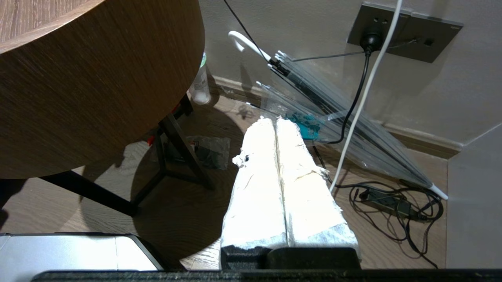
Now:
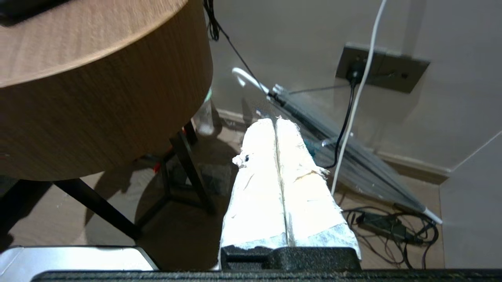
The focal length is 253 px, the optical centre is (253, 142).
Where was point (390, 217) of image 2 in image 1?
[394, 193]
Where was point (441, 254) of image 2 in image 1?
[444, 230]
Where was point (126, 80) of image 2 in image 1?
[87, 64]
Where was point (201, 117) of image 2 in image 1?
[196, 86]
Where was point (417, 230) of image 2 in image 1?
[421, 206]
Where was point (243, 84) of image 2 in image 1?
[241, 49]
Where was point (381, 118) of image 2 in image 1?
[395, 89]
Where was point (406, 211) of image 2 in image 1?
[412, 186]
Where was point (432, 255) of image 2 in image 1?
[435, 231]
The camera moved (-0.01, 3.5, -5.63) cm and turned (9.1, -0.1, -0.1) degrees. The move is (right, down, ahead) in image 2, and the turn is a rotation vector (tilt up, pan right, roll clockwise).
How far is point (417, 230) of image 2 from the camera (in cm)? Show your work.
Same point in image 1: (421, 206)
Lens distortion: small
Without the rotation = (421, 206) rotated by (-9.1, 0.1, 0.1) degrees = (431, 251)
Shift in y = 251 − 230 = 21 px
Pixels from centre = 251 − 142 = 109 px
Depth = (focal length × move down − pixels from centre × move ahead) ÷ shift = (253 × 3.5 − 109 × (-5.63)) ÷ 21 = (885.5 − (-613.67)) ÷ 21 = 1499.17 ÷ 21 = 71.4 cm
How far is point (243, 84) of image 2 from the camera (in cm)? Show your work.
Same point in image 1: (241, 49)
Lens distortion: small
Without the rotation = (241, 49) rotated by (-9.1, 0.1, 0.1) degrees = (242, 92)
Shift in y = 92 − 84 = 8 px, too small to triangulate
Estimated depth ≈ 75.5 cm
